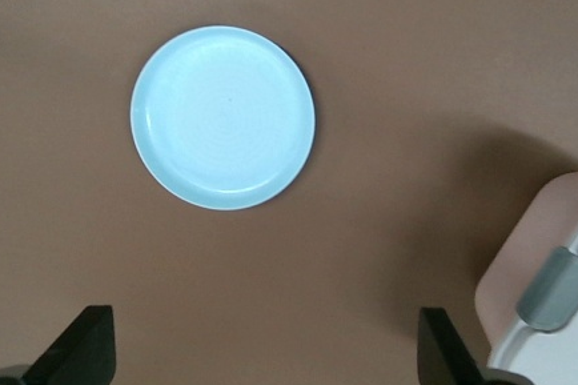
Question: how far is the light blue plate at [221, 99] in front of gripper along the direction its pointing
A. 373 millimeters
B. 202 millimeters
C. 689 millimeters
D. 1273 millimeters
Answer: A. 373 millimeters

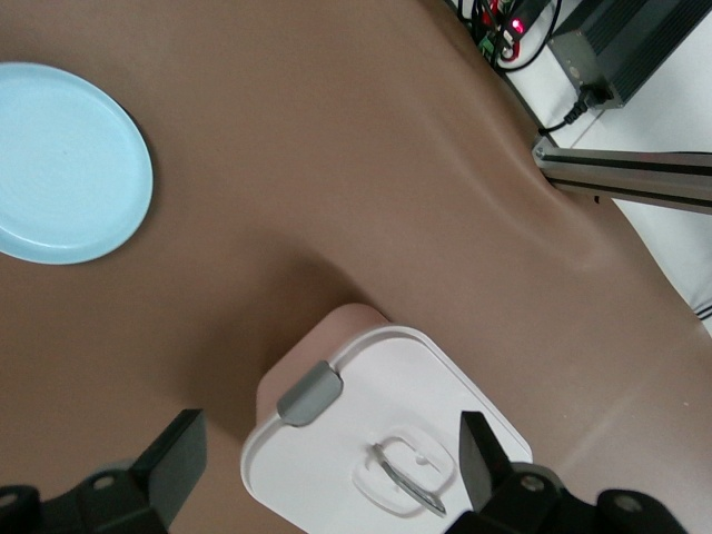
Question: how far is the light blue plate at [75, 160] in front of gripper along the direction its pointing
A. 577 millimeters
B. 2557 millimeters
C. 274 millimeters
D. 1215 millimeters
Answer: C. 274 millimeters

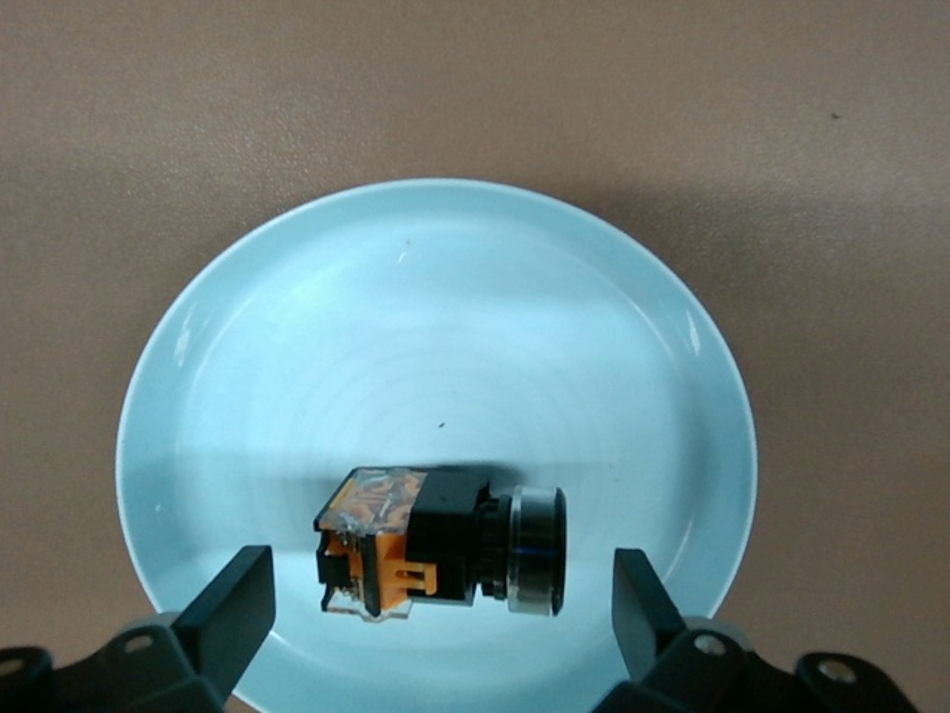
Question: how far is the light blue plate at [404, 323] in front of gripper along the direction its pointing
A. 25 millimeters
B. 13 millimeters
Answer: B. 13 millimeters

